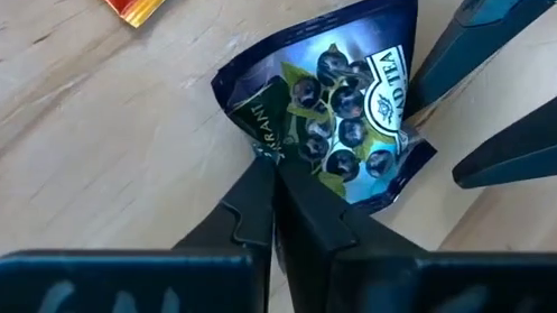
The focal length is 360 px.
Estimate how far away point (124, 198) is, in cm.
9.3
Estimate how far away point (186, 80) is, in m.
0.10
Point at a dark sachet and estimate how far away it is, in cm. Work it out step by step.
Position in the image: (311, 90)
Edge pixels: (309, 21), (377, 210)
Size in pixels = √((377 − 309)² + (210 − 21)²) = 201 px
Actual size ≈ 5.9 cm
Depth = focal length × actual size ÷ size in pixels = 360 × 5.9 ÷ 201 = 10.6 cm
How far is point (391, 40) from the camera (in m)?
0.10
